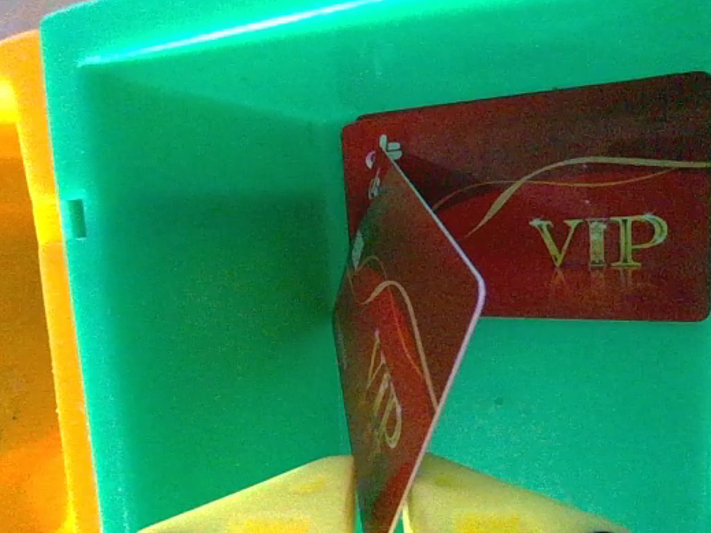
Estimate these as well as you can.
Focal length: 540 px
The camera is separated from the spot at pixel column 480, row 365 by 141 millimetres.
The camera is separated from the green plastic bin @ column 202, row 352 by 113 millimetres.
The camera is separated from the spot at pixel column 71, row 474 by 107 millimetres.
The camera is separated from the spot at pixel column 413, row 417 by 78 millimetres.
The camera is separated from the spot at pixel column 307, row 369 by 146 millimetres.
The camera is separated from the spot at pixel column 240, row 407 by 123 millimetres.
